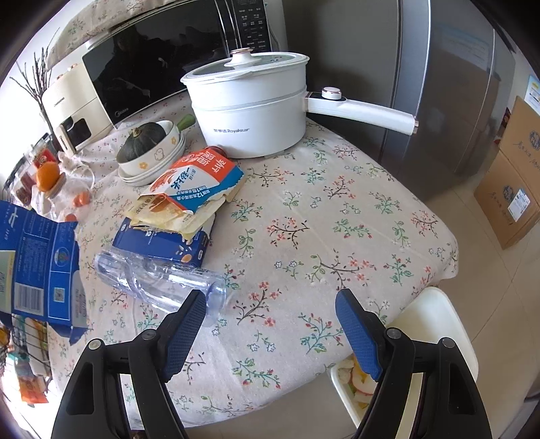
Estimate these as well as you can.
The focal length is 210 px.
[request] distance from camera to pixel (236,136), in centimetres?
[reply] Approx. 31.9 cm.
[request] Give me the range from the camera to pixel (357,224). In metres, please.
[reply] Approx. 0.273 m.
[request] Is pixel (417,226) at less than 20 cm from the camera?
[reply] No.
